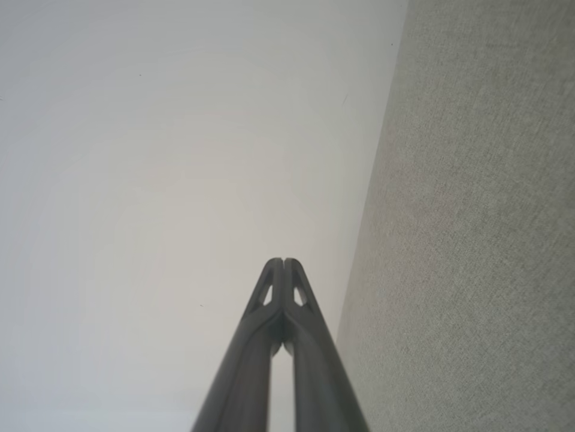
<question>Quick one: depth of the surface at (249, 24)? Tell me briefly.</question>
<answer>About 50.2 cm.</answer>
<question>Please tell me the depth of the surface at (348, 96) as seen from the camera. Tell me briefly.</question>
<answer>I'd say 54.8 cm.</answer>
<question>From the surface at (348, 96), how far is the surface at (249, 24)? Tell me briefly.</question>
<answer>About 20.2 cm, straight-line.</answer>
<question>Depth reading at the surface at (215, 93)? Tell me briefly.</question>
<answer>The camera is 54.1 cm from the surface at (215, 93).</answer>
